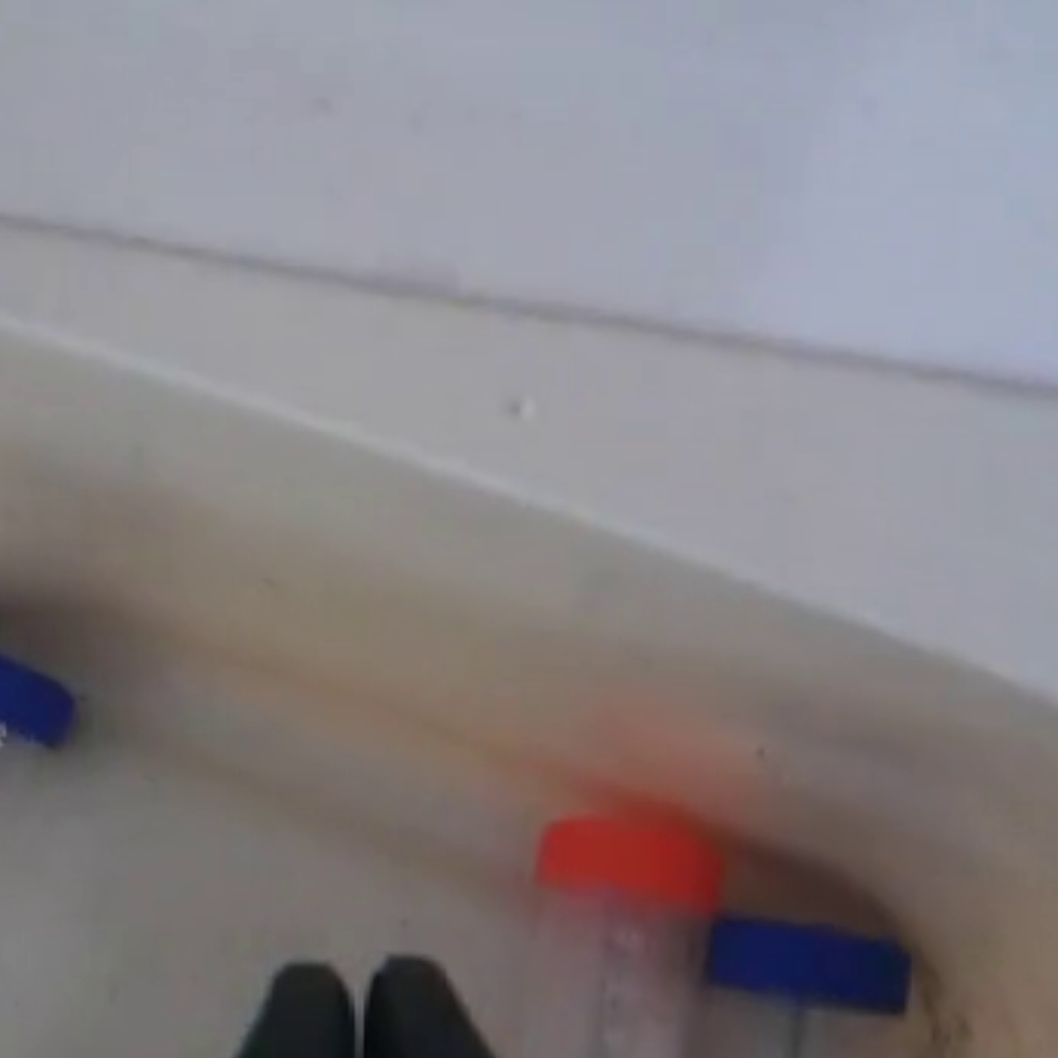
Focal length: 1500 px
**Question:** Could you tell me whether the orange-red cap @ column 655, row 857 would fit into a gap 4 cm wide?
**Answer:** Yes

